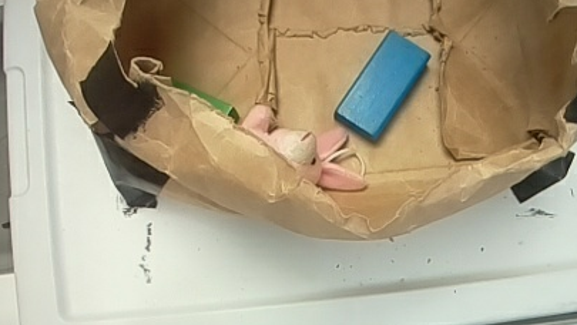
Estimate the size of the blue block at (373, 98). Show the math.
Real size ≈ 6.5 cm
Edge pixels: (353, 130), (412, 41)
Size in pixels = √((412 - 353)² + (130 - 41)²) = 107 px
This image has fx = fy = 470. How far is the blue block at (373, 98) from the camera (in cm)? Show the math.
Depth = focal length · real size / size in pixels = 470 · 6.5 / 107 = 28.6 cm
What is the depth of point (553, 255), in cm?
27.7
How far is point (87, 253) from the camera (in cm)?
28.3
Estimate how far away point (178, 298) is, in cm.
28.1
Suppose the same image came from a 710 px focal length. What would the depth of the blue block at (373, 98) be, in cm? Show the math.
Depth = focal length · real size / size in pixels = 710 · 6.5 / 107 = 43.1 cm
